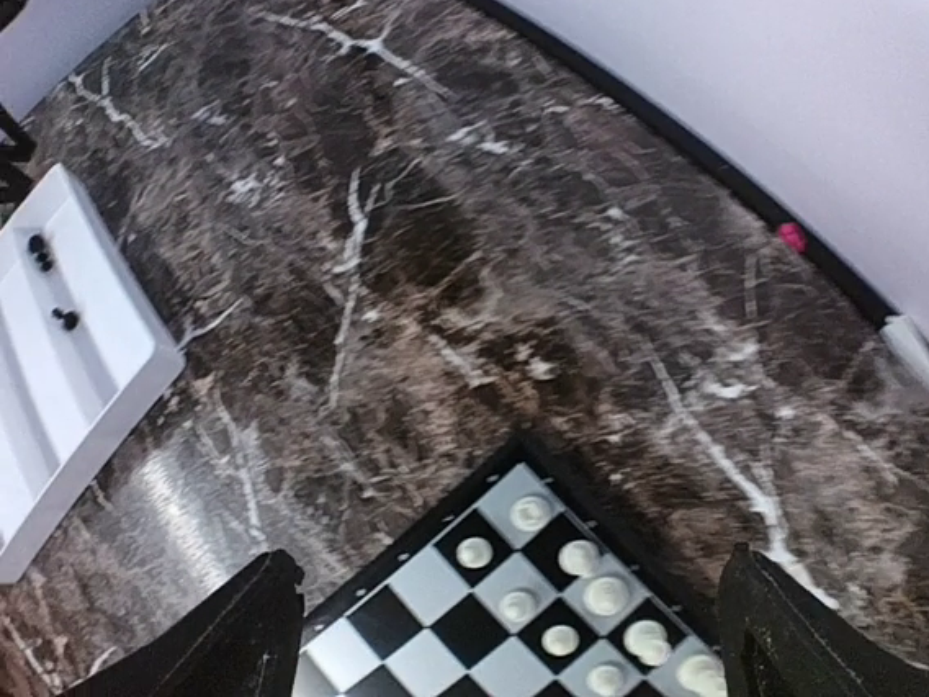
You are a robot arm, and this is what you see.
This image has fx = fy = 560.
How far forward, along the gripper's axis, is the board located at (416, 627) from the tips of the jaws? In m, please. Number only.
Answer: 0.095
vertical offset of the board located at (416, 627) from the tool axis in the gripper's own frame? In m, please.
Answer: 0.171 down
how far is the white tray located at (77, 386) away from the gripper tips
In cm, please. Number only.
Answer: 41.3
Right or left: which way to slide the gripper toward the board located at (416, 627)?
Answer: left
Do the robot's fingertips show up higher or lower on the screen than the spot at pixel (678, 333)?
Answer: lower
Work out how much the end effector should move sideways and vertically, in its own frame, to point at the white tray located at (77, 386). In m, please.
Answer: 0.332 to the left and 0.116 down
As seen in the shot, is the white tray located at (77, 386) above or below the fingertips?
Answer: above
